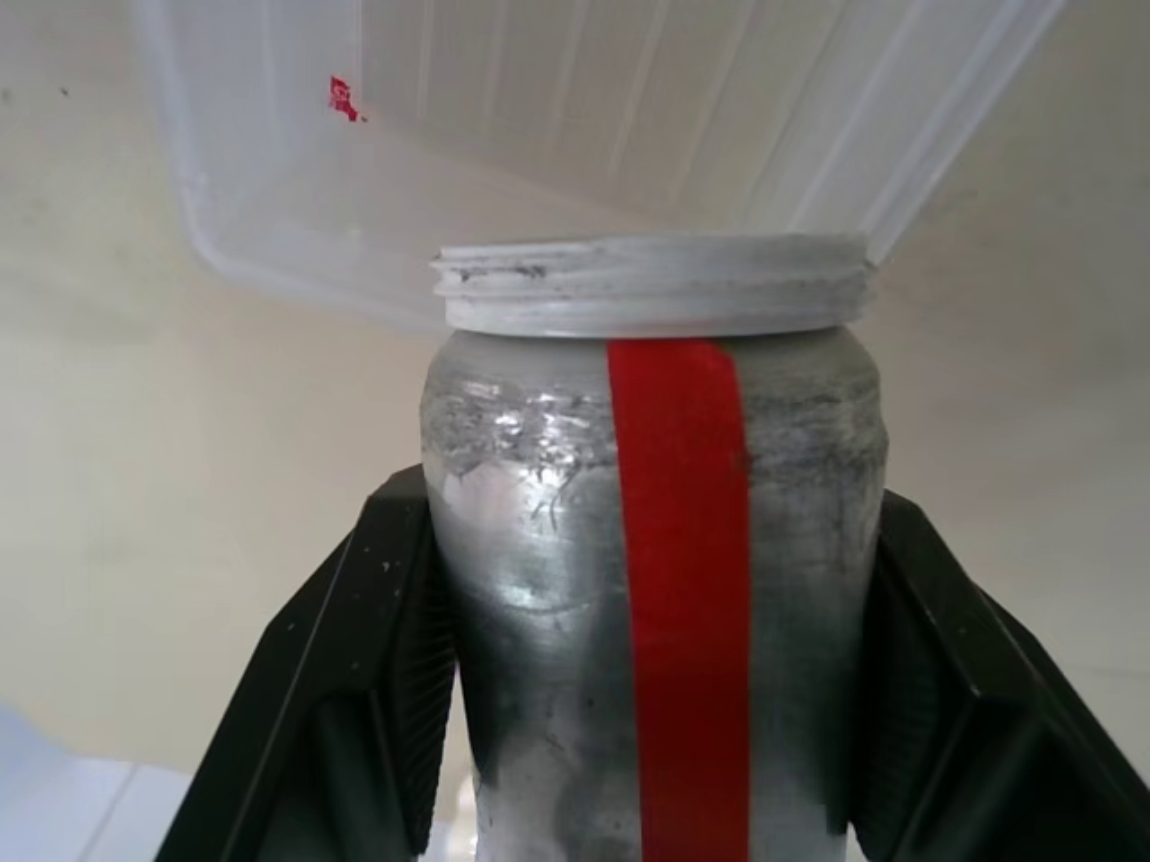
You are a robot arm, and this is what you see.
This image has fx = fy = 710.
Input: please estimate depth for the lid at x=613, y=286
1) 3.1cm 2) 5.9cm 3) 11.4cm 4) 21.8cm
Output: 2)
